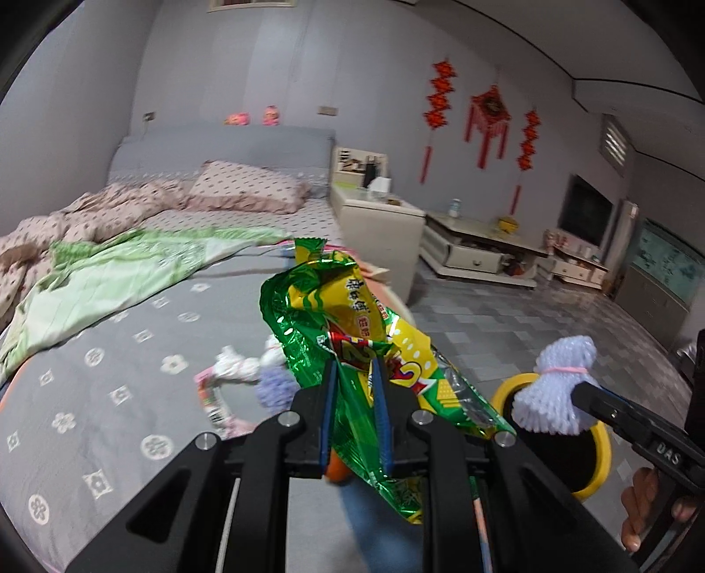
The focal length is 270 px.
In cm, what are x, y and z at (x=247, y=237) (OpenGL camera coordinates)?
(-41.7, 25.0, -100.0)

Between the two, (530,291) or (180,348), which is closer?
(180,348)

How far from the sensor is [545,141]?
2.250 meters

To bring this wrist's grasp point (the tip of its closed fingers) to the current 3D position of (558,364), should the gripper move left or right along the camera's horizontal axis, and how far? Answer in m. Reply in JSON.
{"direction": "right", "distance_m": 0.148}

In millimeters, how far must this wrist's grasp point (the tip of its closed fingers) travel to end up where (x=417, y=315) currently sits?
1545

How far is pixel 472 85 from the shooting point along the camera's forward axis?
188.0cm

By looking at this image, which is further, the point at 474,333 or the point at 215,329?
the point at 474,333

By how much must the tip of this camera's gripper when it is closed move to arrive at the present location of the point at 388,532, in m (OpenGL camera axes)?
(0.037, -0.204, -0.070)

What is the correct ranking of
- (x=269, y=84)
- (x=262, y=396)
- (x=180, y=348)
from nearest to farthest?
(x=262, y=396) < (x=180, y=348) < (x=269, y=84)

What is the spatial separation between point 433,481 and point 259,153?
217.6 cm

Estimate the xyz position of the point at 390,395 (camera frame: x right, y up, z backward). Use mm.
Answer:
(13, -32, -88)

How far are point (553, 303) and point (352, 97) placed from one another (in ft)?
9.128

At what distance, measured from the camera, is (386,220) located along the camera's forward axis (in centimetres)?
134.1

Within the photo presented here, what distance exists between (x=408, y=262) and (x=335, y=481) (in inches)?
52.41

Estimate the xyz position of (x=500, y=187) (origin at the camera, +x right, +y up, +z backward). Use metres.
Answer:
(1.654, 1.261, -2.514)

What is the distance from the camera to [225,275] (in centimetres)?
66.3

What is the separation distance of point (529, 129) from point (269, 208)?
2989 mm

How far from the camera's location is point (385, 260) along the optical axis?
4.757 feet

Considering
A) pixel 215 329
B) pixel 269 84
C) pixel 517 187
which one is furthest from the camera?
pixel 517 187

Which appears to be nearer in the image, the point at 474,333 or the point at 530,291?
the point at 474,333

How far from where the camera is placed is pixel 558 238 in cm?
296.8

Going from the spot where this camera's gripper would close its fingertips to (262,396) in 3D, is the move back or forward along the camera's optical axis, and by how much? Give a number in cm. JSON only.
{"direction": "forward", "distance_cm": 19.8}

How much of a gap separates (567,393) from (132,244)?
1055mm

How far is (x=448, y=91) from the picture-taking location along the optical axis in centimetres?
191.0

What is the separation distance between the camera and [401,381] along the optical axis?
0.379 ft

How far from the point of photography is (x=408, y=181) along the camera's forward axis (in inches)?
92.98

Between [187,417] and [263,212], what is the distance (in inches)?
57.67
